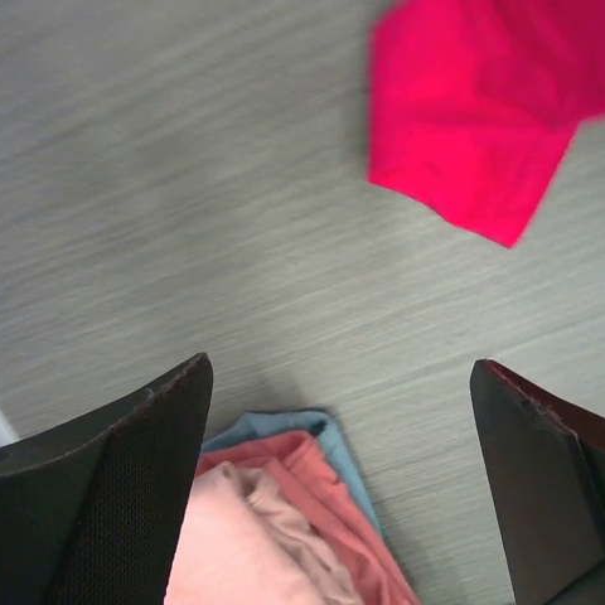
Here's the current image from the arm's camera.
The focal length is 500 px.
Q1. how far in front of the tool tip is the pinkish-red cloth located at (289, 456), along the approach
[millimeters]
A1. 53 millimetres

Q2. Should the hand be moved left or right to match up with the pinkish-red cloth located at (289, 456)?
A2. Left

